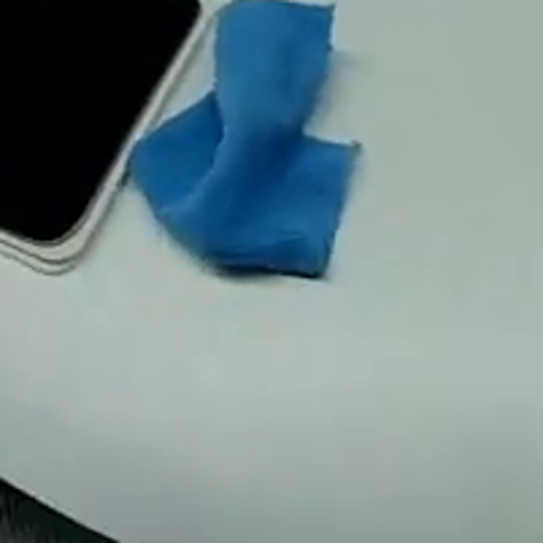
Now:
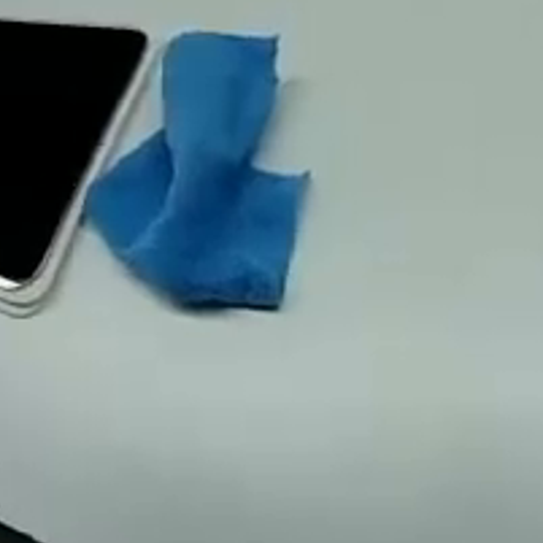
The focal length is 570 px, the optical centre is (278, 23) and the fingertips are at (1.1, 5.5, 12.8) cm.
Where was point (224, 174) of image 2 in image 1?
[274, 139]
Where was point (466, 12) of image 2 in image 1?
out of view
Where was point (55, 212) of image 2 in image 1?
[97, 170]
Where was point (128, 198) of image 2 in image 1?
[173, 159]
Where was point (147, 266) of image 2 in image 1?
[188, 228]
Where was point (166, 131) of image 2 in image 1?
[216, 94]
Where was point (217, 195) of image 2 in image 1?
[266, 160]
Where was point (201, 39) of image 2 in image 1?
[256, 4]
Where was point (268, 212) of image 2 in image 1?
[317, 179]
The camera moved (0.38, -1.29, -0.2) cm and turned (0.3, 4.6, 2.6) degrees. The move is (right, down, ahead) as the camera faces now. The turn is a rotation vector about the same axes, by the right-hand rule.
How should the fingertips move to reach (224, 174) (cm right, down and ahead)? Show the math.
Same point in image 1: (274, 139)
Lens distortion: too large to triangulate
Depth ≈ 21.7 cm
Right of the camera ≈ -2.1 cm
Down from the camera ≈ 5.9 cm
From the fingertips = (right, down, depth) - fingertips = (-2.1, 5.9, 21.7) - (1.1, 5.5, 12.8) = (-3.2, 0.4, 8.9) cm
Would the fingertips close on that exact spot? no
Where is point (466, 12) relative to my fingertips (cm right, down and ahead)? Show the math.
Same point in image 1: out of view, so can't triangulate
Depth ≈ 29.6 cm
Right of the camera ≈ 10.1 cm
Down from the camera ≈ -0.6 cm
From the fingertips = (right, down, depth) - fingertips = (10.1, -0.6, 29.6) - (1.1, 5.5, 12.8) = (9.0, -6.1, 16.8) cm
Would the fingertips close on that exact spot? no
